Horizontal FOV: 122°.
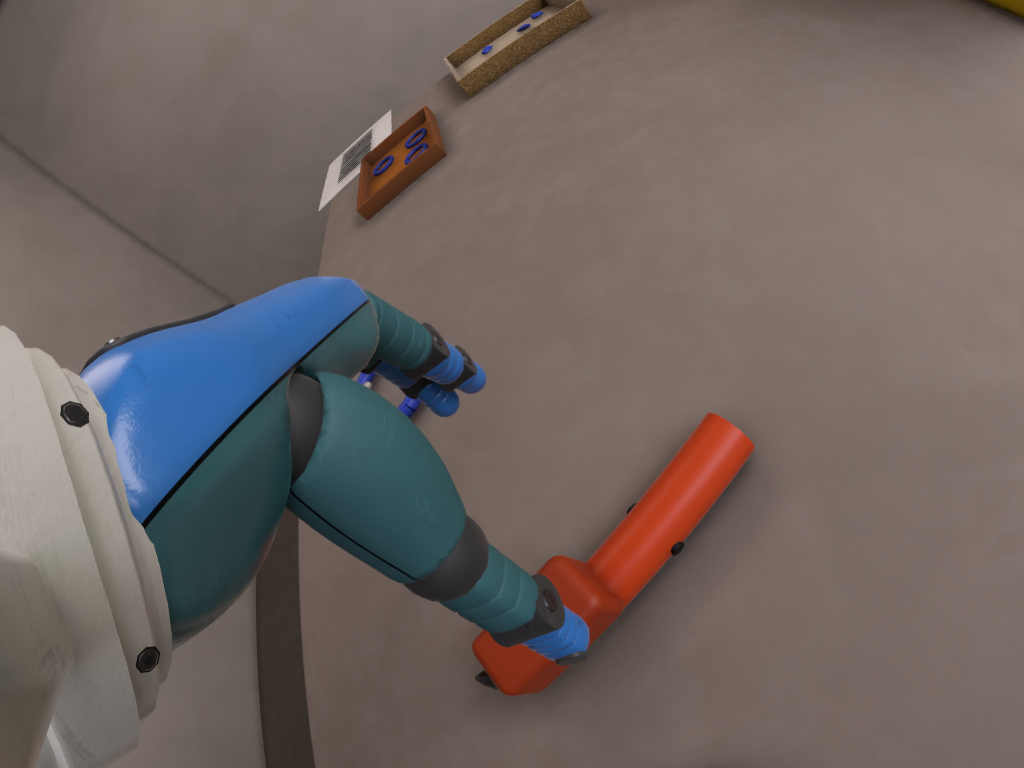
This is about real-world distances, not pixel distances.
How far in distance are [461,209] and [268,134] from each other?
76.03 inches

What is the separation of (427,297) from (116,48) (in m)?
2.356

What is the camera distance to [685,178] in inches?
17.35

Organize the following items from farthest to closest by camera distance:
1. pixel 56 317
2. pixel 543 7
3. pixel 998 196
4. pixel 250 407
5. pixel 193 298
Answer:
pixel 193 298 > pixel 56 317 > pixel 543 7 > pixel 998 196 > pixel 250 407

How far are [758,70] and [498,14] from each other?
6.156 feet

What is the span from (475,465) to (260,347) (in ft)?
1.190

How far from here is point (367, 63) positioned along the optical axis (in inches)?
71.00

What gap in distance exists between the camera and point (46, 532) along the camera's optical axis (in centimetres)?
2.9

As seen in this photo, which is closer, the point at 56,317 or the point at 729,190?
the point at 729,190

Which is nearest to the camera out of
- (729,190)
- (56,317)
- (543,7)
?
(729,190)

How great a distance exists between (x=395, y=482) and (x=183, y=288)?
2.911m

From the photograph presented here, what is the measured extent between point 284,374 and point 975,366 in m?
0.372

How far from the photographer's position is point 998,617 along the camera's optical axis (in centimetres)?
14.8

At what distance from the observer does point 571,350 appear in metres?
0.426

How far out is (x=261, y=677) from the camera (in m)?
1.527

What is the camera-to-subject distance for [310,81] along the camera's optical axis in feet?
5.878

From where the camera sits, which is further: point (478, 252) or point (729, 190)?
point (478, 252)

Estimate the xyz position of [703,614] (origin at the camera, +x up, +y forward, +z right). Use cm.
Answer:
(-14.5, 26.3, 12.0)

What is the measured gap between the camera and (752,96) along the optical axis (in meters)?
0.438

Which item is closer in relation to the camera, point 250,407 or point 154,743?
point 250,407

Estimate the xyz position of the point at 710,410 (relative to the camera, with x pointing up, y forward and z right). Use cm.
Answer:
(-1.9, 32.5, 14.2)

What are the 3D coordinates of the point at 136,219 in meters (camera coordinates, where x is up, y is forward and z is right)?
(0.903, 1.980, -2.062)

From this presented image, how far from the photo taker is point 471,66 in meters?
1.007
